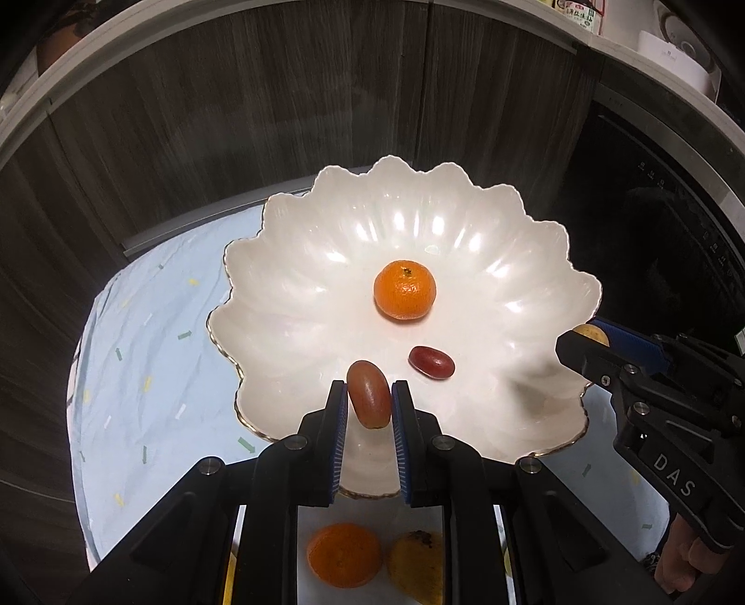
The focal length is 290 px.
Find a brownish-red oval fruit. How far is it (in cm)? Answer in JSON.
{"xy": [369, 393], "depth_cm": 11.3}
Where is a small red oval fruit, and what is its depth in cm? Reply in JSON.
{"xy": [431, 362], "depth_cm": 19.1}
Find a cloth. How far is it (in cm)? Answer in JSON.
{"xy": [140, 373], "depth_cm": 19.8}
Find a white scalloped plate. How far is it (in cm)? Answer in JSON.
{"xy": [326, 298], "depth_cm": 23.7}
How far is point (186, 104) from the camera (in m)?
0.251
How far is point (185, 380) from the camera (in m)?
0.199
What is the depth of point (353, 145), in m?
0.411
